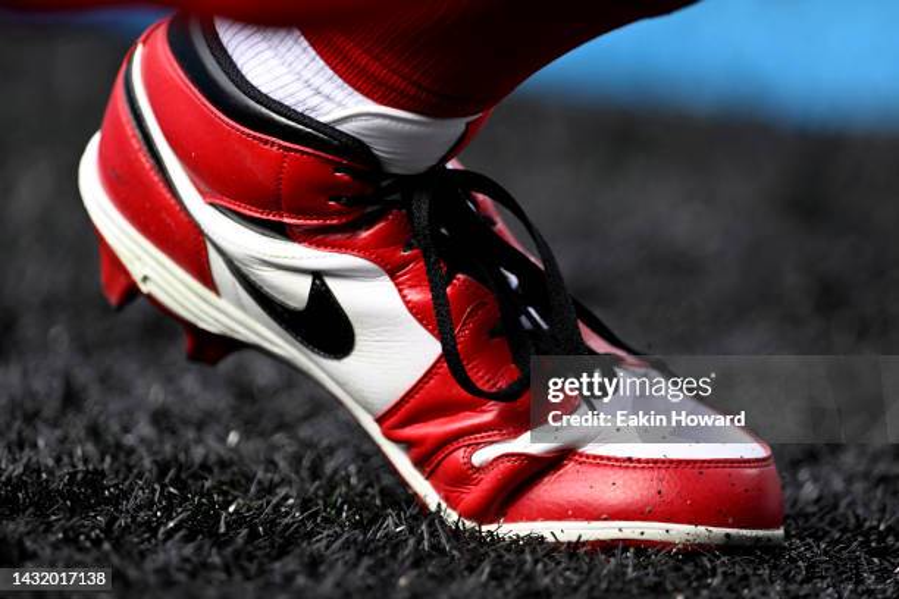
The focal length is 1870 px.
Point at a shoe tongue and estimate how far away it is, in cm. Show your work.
Position in the image: (410, 137)
Opposite edges: (326, 122), (470, 140)
Size in the image = √((470 − 326)² + (140 − 122)²) = 145 px
Physical size ≈ 5.2 cm
Distance = focal length × physical size ÷ size in the image = 1870 × 5.2 ÷ 145 = 67.1 cm
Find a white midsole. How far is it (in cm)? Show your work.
Position in the image: (266, 339)
Opposite edges: (84, 204), (777, 539)
Size in the image = √((777 − 84)² + (539 − 204)²) = 770 px
Physical size ≈ 30.3 cm
Distance = focal length × physical size ÷ size in the image = 1870 × 30.3 ÷ 770 = 73.6 cm
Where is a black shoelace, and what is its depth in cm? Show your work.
Position in the image: (491, 267)
Opposite edges: (406, 176), (605, 373)
Size in the image = √((605 − 406)² + (373 − 176)²) = 280 px
Physical size ≈ 10.4 cm
Distance = focal length × physical size ÷ size in the image = 1870 × 10.4 ÷ 280 = 69.5 cm
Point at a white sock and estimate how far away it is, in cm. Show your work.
Position in the image: (337, 97)
Opposite edges: (216, 27), (442, 156)
Size in the image = √((442 − 216)² + (156 − 27)²) = 260 px
Physical size ≈ 9.3 cm
Distance = focal length × physical size ÷ size in the image = 1870 × 9.3 ÷ 260 = 66.9 cm
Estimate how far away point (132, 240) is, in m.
0.743
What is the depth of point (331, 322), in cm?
70.2
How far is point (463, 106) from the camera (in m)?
0.659
